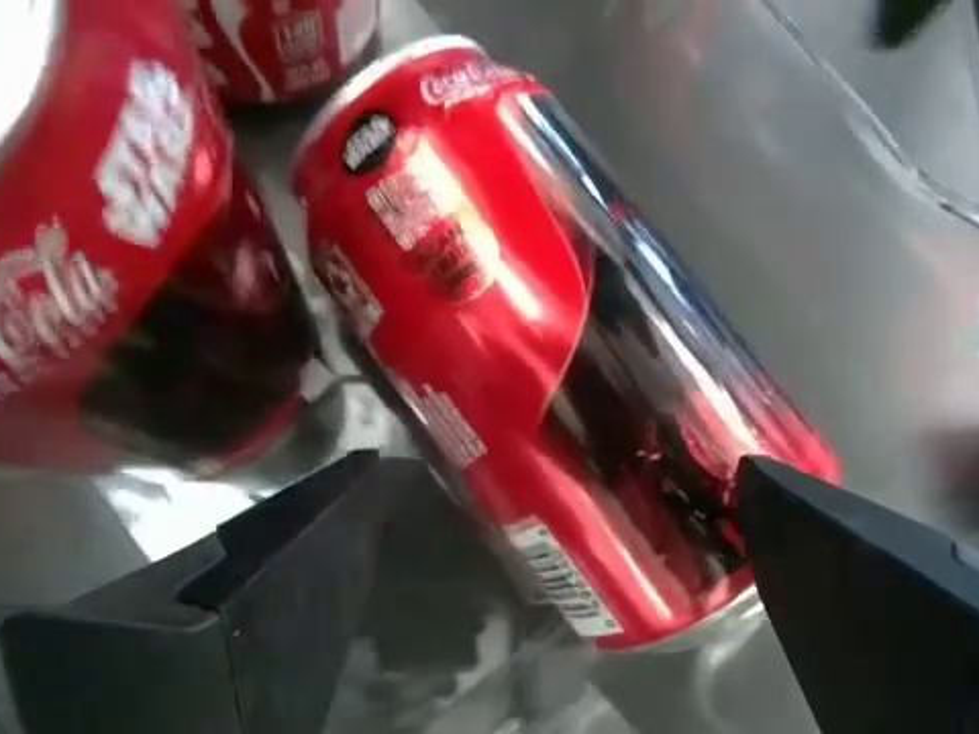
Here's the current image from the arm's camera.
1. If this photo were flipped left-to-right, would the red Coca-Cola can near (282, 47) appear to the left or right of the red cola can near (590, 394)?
Right.
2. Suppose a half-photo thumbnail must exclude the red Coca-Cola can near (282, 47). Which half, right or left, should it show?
Right.
